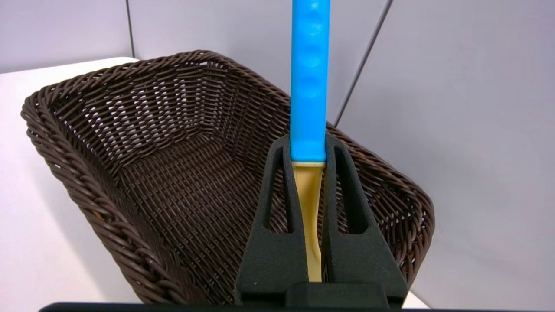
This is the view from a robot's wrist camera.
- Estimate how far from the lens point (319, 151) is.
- Estimated at 0.114 m.
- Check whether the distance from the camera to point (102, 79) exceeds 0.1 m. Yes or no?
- Yes.
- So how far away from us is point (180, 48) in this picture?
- The camera is 0.398 m from point (180, 48).
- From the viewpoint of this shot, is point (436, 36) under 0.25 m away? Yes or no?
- Yes.
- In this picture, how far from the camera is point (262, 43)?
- I'd estimate 0.294 m.
